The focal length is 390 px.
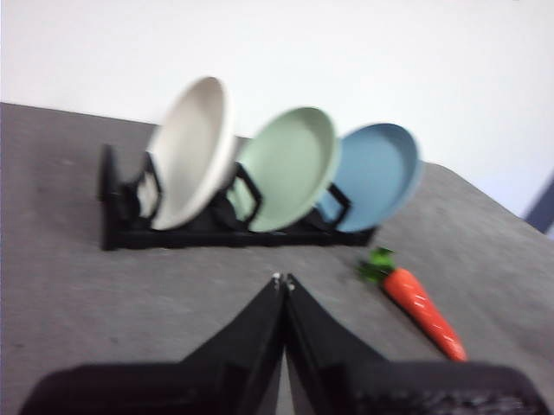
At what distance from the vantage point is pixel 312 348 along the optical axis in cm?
8.4

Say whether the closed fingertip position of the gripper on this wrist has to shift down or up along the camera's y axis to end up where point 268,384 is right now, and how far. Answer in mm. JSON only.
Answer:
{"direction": "down", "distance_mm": 17}

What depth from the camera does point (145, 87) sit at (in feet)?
2.450

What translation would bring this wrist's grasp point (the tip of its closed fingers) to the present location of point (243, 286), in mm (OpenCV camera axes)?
(-48, 67, 338)

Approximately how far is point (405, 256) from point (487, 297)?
0.461 ft

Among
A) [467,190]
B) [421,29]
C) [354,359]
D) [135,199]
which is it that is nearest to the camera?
[354,359]

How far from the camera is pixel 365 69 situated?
0.936 metres

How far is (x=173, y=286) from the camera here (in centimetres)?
43.6

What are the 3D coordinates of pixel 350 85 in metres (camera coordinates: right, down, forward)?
(0.160, -0.296, 0.944)

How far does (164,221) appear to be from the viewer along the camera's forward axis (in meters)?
0.459

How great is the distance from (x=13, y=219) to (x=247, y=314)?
452 millimetres

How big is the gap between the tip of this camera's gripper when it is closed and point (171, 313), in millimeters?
305

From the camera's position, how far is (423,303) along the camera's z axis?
1.692ft

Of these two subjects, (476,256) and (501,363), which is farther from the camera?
(476,256)

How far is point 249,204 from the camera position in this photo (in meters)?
0.593

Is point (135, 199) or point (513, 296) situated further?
point (513, 296)

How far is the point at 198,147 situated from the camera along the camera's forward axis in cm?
50.2

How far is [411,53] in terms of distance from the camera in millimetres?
962

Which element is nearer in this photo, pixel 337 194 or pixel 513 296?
pixel 337 194

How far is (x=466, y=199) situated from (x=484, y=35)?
0.427 metres

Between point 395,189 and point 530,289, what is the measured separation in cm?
33.8

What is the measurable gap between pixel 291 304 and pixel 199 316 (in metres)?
0.330

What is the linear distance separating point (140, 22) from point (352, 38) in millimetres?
446

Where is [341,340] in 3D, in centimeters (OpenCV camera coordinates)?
(1.3, 2.9, 8.7)

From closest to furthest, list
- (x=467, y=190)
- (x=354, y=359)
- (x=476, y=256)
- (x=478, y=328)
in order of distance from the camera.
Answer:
(x=354, y=359) → (x=478, y=328) → (x=476, y=256) → (x=467, y=190)

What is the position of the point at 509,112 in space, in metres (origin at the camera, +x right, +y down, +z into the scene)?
(0.711, -0.301, 1.244)

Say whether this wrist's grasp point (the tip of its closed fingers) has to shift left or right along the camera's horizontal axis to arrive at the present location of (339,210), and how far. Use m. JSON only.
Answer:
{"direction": "right", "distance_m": 0.086}
